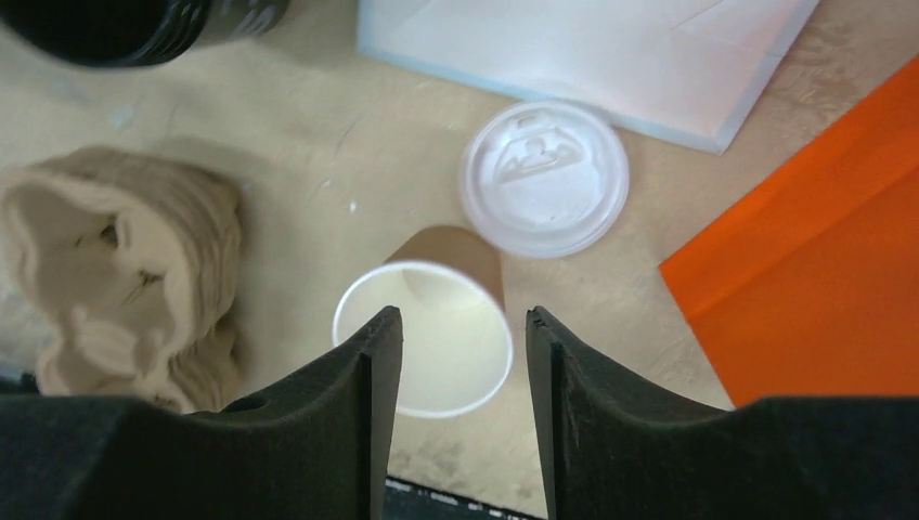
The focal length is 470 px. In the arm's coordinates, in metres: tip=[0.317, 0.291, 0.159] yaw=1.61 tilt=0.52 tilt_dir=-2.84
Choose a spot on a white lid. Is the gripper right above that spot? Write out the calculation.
White lid: pixel (544, 173)
Going straight down, the gripper lands at: (501, 200)
Error right in the image ≈ 0.025 m
Error up in the image ≈ 0.017 m
Image right, in the arm's axes = (cos(yaw), sin(yaw)) = (cos(1.61), sin(1.61)) = (-0.039, 0.999)
Image up, in the arm's axes = (-sin(yaw), cos(yaw)) = (-0.999, -0.039)
Move = error right × image right + error up × image up = 0.025 × (-0.039, 0.999) + 0.017 × (-0.999, -0.039) = (-0.018, 0.024) m
Goal = tip + move = (0.317, 0.291) + (-0.018, 0.024) = (0.299, 0.315) m
Distance to move = √((-0.018)² + 0.024²) = 0.030 m
Lined up (within 0.02 m)? 0.030 ≥ 0.02, so no
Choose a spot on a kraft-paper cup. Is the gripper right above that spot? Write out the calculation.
Kraft-paper cup: pixel (426, 264)
Going straight down, the gripper lands at: (501, 200)
Error right in the image ≈ -0.026 m
Error up in the image ≈ -0.009 m
Image right, in the arm's axes = (cos(yaw), sin(yaw)) = (cos(1.61), sin(1.61)) = (-0.039, 0.999)
Image up, in the arm's axes = (-sin(yaw), cos(yaw)) = (-0.999, -0.039)
Move = error right × image right + error up × image up = -0.026 × (-0.039, 0.999) + (-0.009) × (-0.999, -0.039) = (0.010, -0.026) m
Goal = tip + move = (0.317, 0.291) + (0.010, -0.026) = (0.327, 0.265) m
Distance to move = √(0.010² + (-0.026)²) = 0.028 m
Lined up (within 0.02 m)? 0.028 ≥ 0.02, so no
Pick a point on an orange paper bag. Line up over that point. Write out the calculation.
Orange paper bag: pixel (792, 281)
Going straight down, the gripper lands at: (501, 200)
Error right in the image ≈ 0.138 m
Error up in the image ≈ -0.014 m
Image right, in the arm's axes = (cos(yaw), sin(yaw)) = (cos(1.61), sin(1.61)) = (-0.039, 0.999)
Image up, in the arm's axes = (-sin(yaw), cos(yaw)) = (-0.999, -0.039)
Move = error right × image right + error up × image up = 0.138 × (-0.039, 0.999) + (-0.014) × (-0.999, -0.039) = (0.009, 0.138) m
Goal = tip + move = (0.317, 0.291) + (0.009, 0.138) = (0.326, 0.429) m
Distance to move = √(0.009² + 0.138²) = 0.138 m
Already lined up (within 0.02 m)? 0.138 ≥ 0.02, so no
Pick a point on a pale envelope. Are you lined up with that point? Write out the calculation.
Pale envelope: pixel (668, 62)
Going straight down, the gripper lands at: (501, 200)
Error right in the image ≈ 0.081 m
Error up in the image ≈ 0.076 m
Image right, in the arm's axes = (cos(yaw), sin(yaw)) = (cos(1.61), sin(1.61)) = (-0.039, 0.999)
Image up, in the arm's axes = (-sin(yaw), cos(yaw)) = (-0.999, -0.039)
Move = error right × image right + error up × image up = 0.081 × (-0.039, 0.999) + 0.076 × (-0.999, -0.039) = (-0.079, 0.078) m
Goal = tip + move = (0.317, 0.291) + (-0.079, 0.078) = (0.238, 0.369) m
Distance to move = √((-0.079)² + 0.078²) = 0.111 m
Lined up (within 0.02 m)? 0.111 ≥ 0.02, so no
